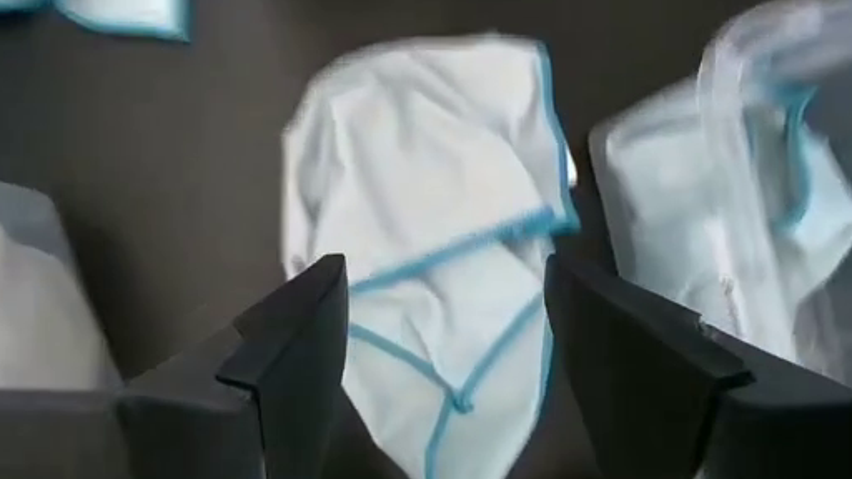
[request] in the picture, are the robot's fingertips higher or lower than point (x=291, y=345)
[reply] higher
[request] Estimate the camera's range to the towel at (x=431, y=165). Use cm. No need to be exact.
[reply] 30cm
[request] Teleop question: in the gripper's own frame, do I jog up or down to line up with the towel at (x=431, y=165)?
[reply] down
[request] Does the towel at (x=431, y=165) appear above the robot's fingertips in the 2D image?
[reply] yes
